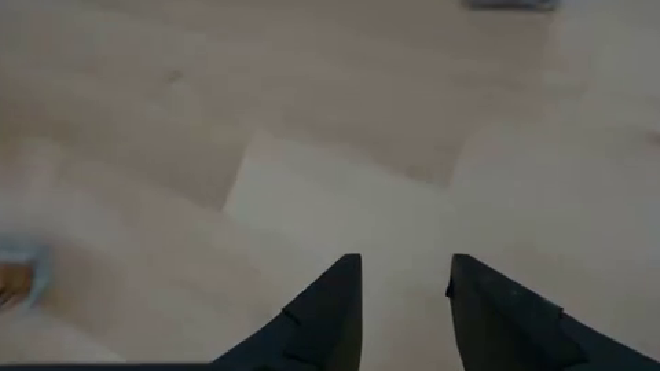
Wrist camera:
distance from camera to point [488, 330]? Answer in mm. Number only.
Answer:
77
Judging from the image, how far is point [61, 0] from point [536, 220]? Answer in mm. Number only.
Answer:
316
Camera-to-point [536, 220] range? Answer in mm. Number only.
Answer:
170
Point [411, 270] to point [629, 259], how far? Answer in mm. Number only.
Answer:
82
Estimate the distance between the camera and point [490, 351]. Answer in mm. Number only.
Answer:
76
Pick the nearer of point [61, 0] and point [343, 186].
Answer:
point [343, 186]
Give the depth of point [411, 270] relative to the camera. Answer in mm. Number only.
Answer:
184
Work out how far point [343, 186] is from point [490, 351]. Answer in mm. Number only.
Answer:
132
